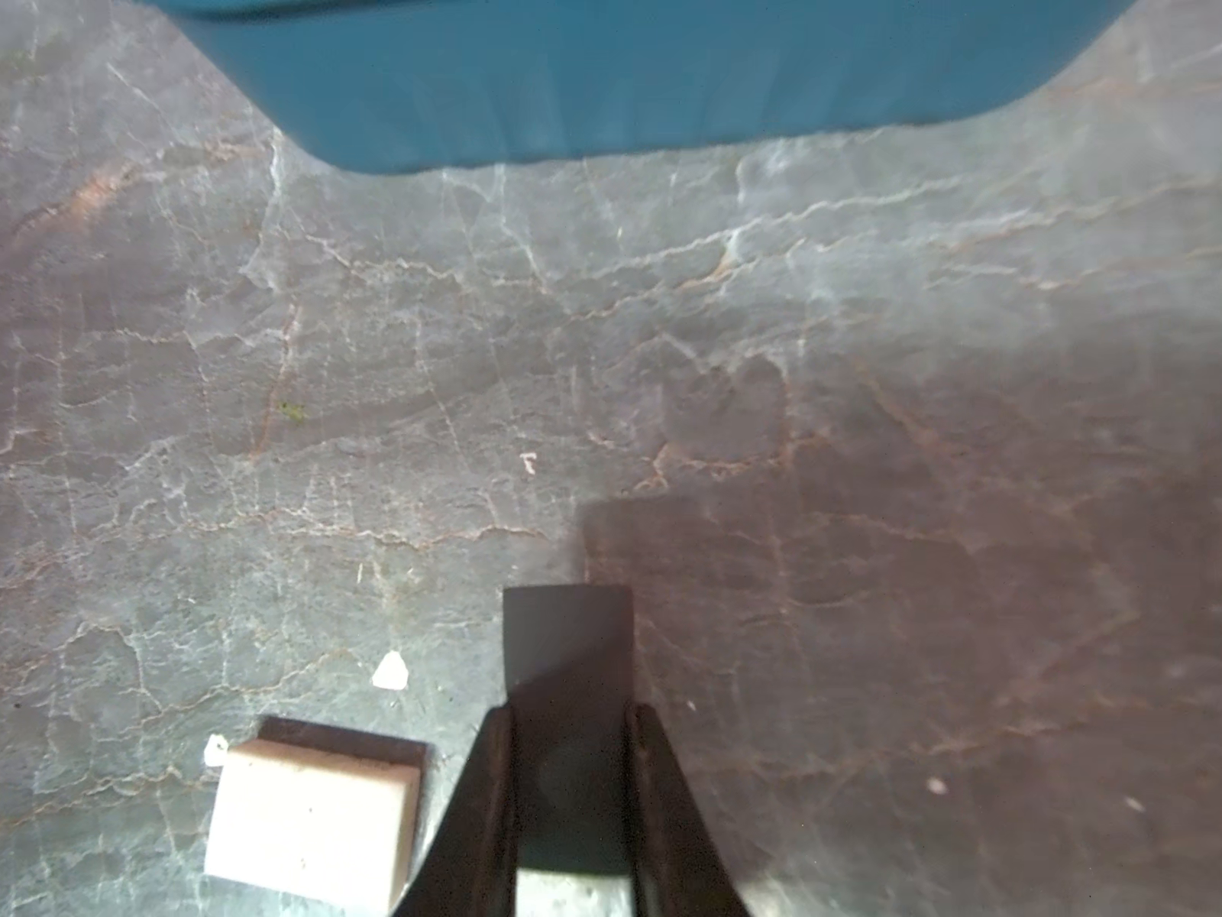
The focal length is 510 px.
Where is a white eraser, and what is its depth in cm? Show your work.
Location: (311, 829)
Edge pixels: (214, 811), (411, 846)
Size in the image = √((411 − 214)² + (846 − 811)²) = 200 px
Actual size ≈ 4.6 cm
Depth = focal length × actual size / size in the image = 510 × 4.6 / 200 = 11.7 cm
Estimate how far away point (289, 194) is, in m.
0.154
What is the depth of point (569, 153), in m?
0.138
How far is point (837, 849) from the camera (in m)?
0.112
